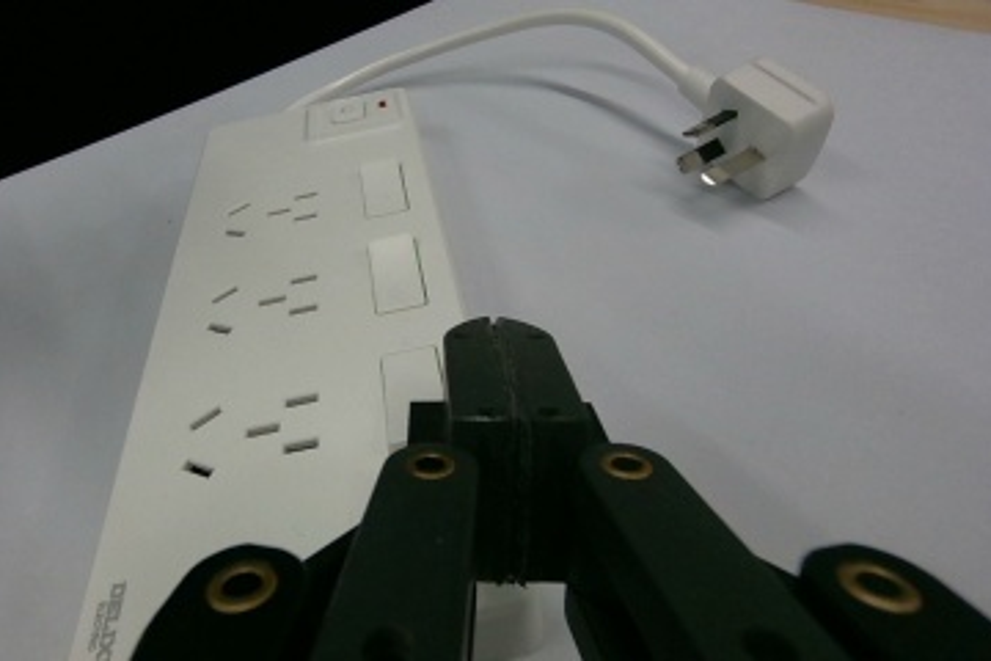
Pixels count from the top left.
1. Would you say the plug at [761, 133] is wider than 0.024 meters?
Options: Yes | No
Yes
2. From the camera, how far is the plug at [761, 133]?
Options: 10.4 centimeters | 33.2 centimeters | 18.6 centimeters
18.6 centimeters
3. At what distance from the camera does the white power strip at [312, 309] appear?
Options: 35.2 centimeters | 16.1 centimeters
16.1 centimeters
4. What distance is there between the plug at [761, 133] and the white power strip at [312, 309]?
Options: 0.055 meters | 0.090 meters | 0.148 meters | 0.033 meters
0.148 meters
